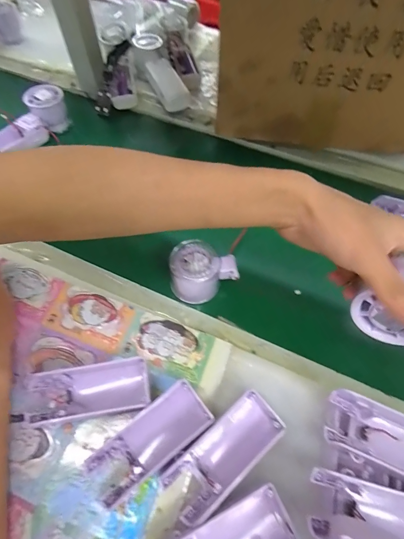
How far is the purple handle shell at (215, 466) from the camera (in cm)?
25.6
